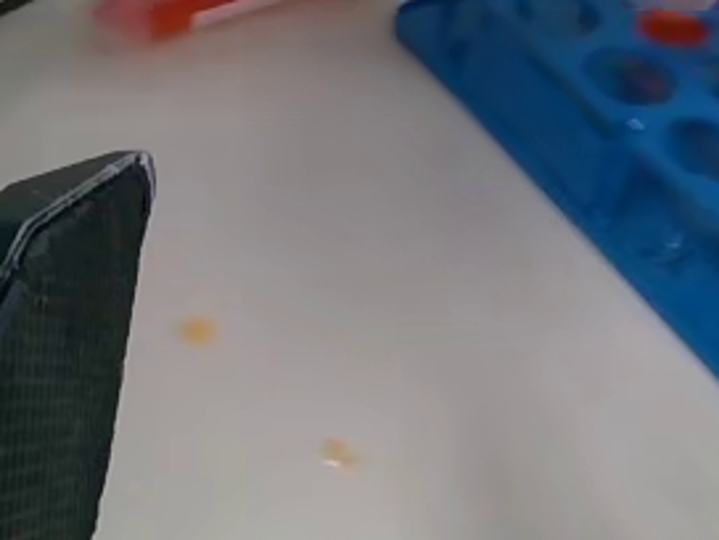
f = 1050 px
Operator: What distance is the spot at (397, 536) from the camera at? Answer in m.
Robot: 0.246 metres, roughly.
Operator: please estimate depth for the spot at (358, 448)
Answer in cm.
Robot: 25.9 centimetres or so.
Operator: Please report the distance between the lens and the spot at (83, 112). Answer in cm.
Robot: About 32.2 centimetres from the camera.
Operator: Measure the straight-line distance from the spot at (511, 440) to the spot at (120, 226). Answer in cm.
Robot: It's about 18.9 centimetres.
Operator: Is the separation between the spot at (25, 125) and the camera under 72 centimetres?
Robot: Yes
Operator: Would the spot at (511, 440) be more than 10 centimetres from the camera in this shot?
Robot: Yes
